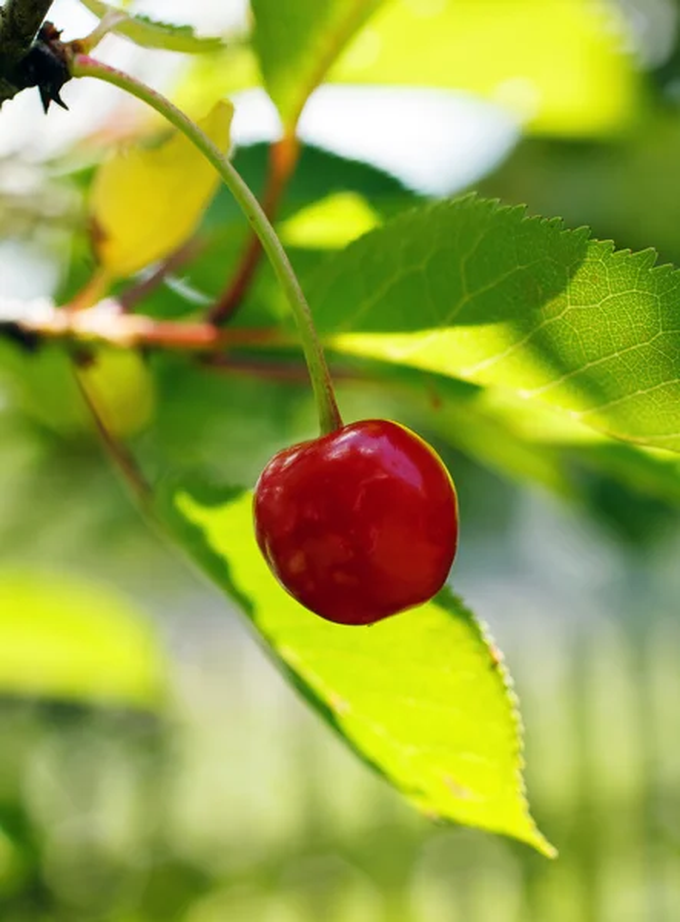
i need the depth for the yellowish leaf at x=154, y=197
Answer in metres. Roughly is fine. 0.22
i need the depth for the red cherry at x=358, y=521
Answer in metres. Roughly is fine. 0.16
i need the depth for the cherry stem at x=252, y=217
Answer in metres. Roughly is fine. 0.17
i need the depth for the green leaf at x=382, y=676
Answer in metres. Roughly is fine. 0.19
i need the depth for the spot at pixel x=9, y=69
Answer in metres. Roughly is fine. 0.16
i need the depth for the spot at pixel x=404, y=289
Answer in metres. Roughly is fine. 0.19
